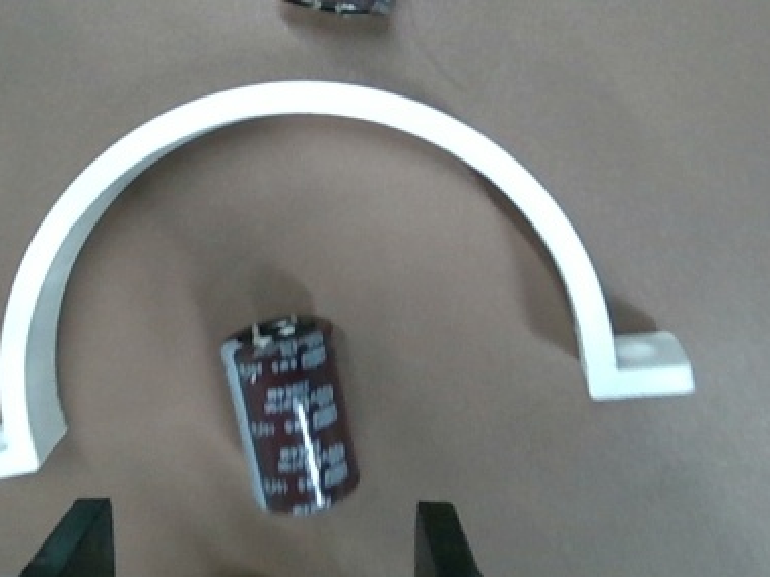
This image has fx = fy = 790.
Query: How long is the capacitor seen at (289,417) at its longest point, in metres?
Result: About 0.052 metres, I think.
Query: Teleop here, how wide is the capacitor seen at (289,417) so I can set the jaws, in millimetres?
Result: 28 millimetres, roughly.
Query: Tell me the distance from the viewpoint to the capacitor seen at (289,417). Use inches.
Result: It's 7.9 inches away.
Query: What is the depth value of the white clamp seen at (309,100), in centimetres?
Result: Estimated at 18.9 centimetres.
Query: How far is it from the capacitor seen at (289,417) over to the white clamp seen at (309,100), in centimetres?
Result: 8.0 centimetres or so.
